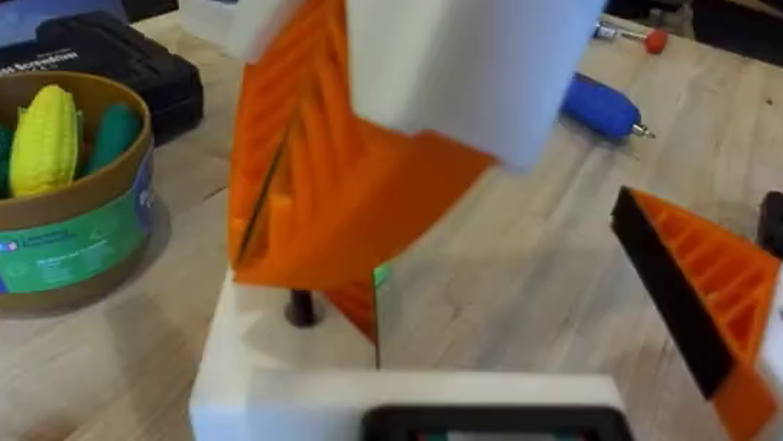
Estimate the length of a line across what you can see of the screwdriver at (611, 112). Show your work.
Actual size: about 4.6 cm
Endpoints: (601, 134), (621, 92)
Apparent size = sqrt((621 - 601)^2 + (134 - 92)^2) = 47 px
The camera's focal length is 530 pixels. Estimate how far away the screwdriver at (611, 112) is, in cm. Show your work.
Distance from the camera = focal length * actual size / apparent size = 530 * 4.6 / 47 = 51.9 cm
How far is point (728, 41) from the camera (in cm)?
135.3
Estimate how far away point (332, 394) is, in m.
0.099
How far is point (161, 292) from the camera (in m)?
0.340
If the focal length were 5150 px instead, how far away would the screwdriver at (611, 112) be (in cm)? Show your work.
Distance from the camera = focal length * actual size / apparent size = 5150 * 4.6 / 47 = 504.0 cm
